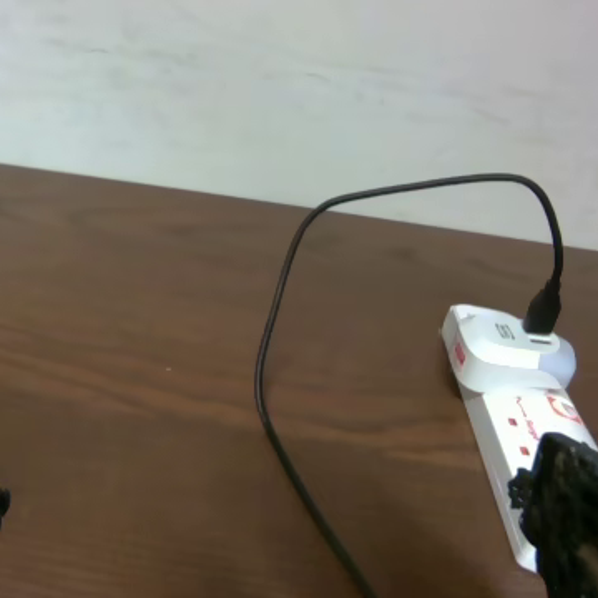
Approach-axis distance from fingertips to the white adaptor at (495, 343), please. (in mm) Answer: 227 millimeters.
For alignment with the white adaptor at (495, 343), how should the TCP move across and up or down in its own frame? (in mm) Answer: Right by 157 millimeters / down by 97 millimeters.
